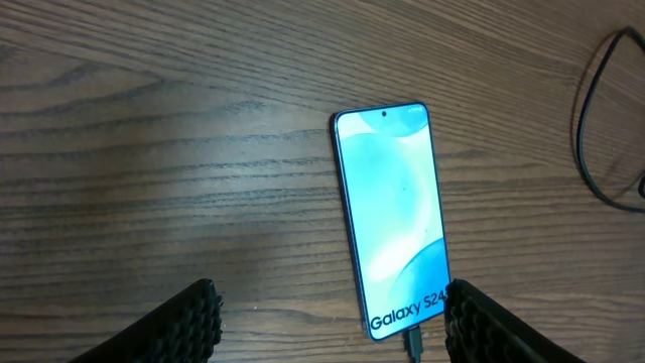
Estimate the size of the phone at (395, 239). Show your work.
True span ≈ 15.9 cm
Endpoints: (378, 106), (407, 328)
Span in pixels = √((407 − 378)² + (328 − 106)²) = 224 px
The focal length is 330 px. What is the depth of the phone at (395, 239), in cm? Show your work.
Distance from the camera = focal length × true span ÷ span in pixels = 330 × 15.9 ÷ 224 = 23.4 cm
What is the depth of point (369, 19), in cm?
22.7
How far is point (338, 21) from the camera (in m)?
0.217
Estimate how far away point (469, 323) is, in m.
0.088
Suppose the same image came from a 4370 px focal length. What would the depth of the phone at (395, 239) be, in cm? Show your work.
Distance from the camera = focal length × true span ÷ span in pixels = 4370 × 15.9 ÷ 224 = 310.2 cm
